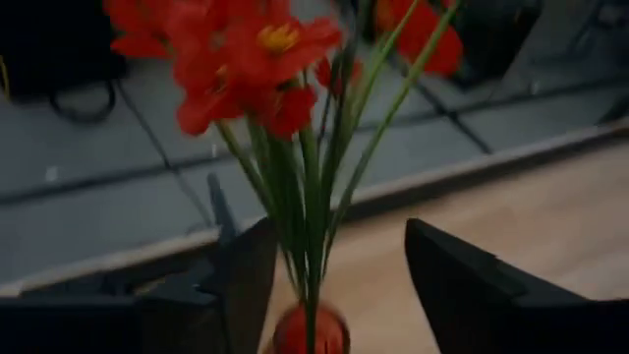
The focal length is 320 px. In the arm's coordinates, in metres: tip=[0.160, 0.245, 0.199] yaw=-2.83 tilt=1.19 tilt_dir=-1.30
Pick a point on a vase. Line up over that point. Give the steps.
Vase: at (332, 333)
Spot straight below the gripper: (318, 340)
Error right in the image: about 0.009 m
Error up in the image: about 0.005 m
Image right, in the arm's axes = (cos(yaw), sin(yaw)) = (cos(-2.83), sin(-2.83)) = (-0.952, -0.307)
Image up, in the arm's axes = (-sin(yaw), cos(yaw)) = (0.307, -0.952)
Move = error right * image right + error up * image up = 0.009 * (-0.952, -0.307) + 0.005 * (0.307, -0.952) = (-0.007, -0.008) m
Goal = tip + move = (0.160, 0.245) + (-0.007, -0.008) = (0.153, 0.237) m
Length of the move = sqrt((-0.007)^2 + (-0.008)^2) = 0.011 m
Already lined up (within 0.02 m)? 0.011 < 0.02, so yes
